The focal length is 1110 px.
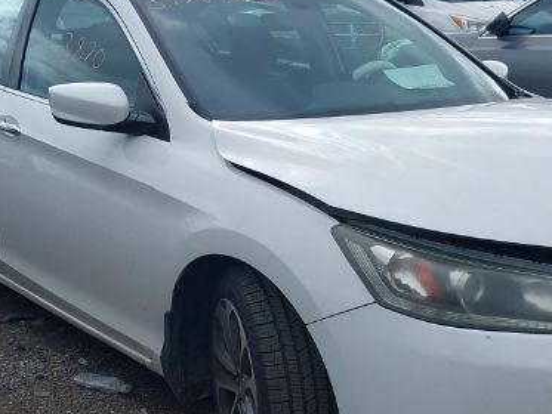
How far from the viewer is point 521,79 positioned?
27.0 feet

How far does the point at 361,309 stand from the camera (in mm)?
2876

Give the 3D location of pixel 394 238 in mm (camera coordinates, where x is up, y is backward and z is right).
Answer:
(-84, -2921, 314)

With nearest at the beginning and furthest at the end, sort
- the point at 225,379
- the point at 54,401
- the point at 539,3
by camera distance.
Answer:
the point at 225,379
the point at 54,401
the point at 539,3

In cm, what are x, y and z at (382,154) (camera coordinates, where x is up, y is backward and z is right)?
(15, -322, 31)

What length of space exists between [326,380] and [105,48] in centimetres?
173

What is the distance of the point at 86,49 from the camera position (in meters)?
4.30

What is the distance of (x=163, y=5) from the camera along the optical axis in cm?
414

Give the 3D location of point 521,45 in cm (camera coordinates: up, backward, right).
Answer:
(123, -830, 186)

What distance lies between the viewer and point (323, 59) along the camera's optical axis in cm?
414

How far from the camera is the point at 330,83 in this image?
13.2ft

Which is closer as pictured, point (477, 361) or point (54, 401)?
point (477, 361)

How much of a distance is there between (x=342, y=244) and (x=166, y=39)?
1.34m

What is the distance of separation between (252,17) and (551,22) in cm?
464

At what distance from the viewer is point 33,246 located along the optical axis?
14.5 ft

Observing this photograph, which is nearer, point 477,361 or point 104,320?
point 477,361

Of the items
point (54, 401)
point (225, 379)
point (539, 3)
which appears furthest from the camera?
point (539, 3)

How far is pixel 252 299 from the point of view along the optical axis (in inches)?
125

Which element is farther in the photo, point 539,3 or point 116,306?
point 539,3

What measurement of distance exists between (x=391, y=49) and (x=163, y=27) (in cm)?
94

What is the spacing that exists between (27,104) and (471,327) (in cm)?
235

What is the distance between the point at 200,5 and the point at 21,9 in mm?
997

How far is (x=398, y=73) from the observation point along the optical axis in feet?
13.9
